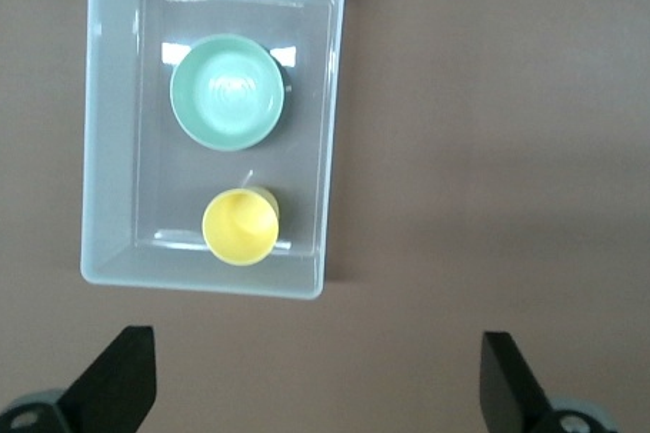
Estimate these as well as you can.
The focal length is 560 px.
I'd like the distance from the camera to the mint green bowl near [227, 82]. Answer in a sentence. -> From the lens, the mint green bowl near [227, 82] is about 24.8 in away.
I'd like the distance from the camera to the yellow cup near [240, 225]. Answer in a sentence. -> From the lens, the yellow cup near [240, 225] is about 23.6 in away.
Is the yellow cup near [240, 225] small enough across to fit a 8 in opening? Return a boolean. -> True
